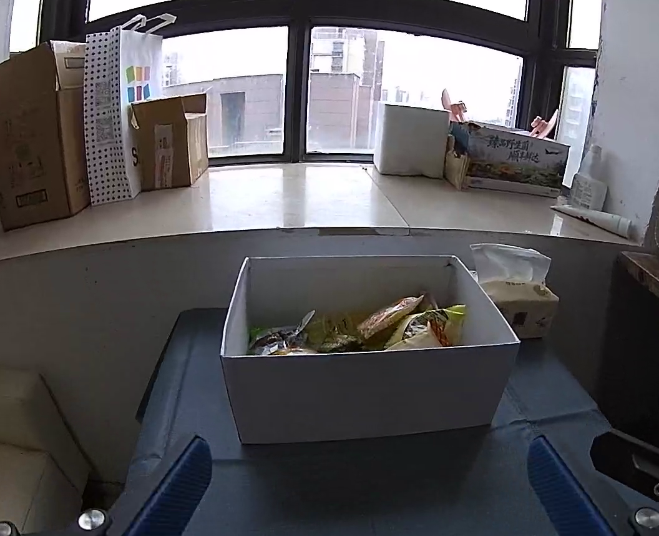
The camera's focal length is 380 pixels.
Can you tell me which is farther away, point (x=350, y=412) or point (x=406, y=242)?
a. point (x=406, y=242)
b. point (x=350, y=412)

a

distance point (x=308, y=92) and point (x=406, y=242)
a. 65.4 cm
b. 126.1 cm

a

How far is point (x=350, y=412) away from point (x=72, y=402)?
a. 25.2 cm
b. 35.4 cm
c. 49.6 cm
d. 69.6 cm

d

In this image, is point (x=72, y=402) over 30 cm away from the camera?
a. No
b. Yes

b

